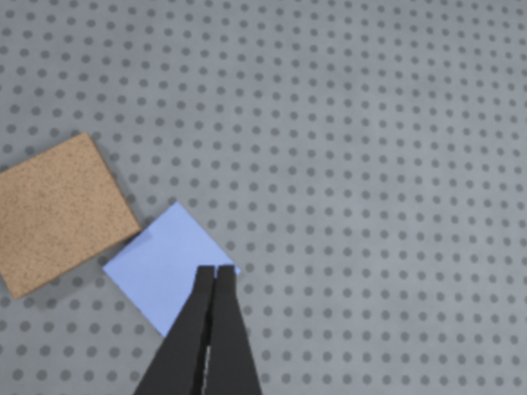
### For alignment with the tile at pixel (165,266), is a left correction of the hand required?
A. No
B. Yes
B. Yes

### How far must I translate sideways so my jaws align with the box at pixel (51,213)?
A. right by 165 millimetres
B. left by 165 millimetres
B. left by 165 millimetres

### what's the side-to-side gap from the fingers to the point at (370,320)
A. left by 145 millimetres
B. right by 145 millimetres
B. right by 145 millimetres

